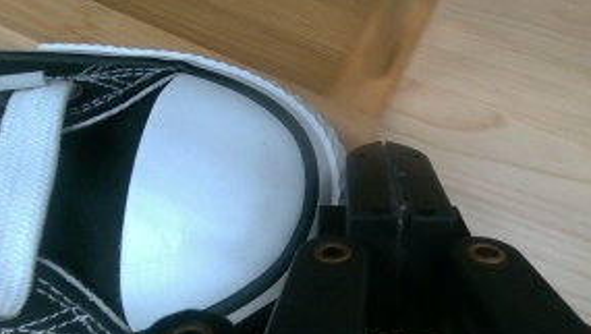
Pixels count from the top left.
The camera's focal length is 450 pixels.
Could you estimate how far the sneaker @ (94, 225) is from the camera in cm? Answer: 10.5
Estimate the distance between the camera and pixel (486, 36). (Unit: cm) Answer: 17.3
What depth would a depth sensor at the camera report for pixel (513, 23) in cm? Answer: 17.5
Camera-to-pixel (480, 293) range in cm? Answer: 6.1
